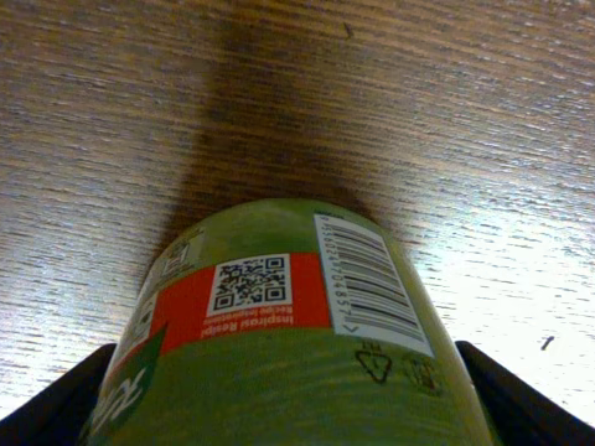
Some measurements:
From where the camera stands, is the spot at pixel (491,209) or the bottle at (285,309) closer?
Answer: The bottle at (285,309).
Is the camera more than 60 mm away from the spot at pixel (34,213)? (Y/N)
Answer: Y.
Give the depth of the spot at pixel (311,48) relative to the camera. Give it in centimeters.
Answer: Approximately 7.3 cm.
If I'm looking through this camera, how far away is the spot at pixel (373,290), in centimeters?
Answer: Approximately 7.0 cm.
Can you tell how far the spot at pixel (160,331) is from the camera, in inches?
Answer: Approximately 2.6 in.
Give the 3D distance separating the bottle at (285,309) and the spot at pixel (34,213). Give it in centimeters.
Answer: Approximately 6.3 cm.
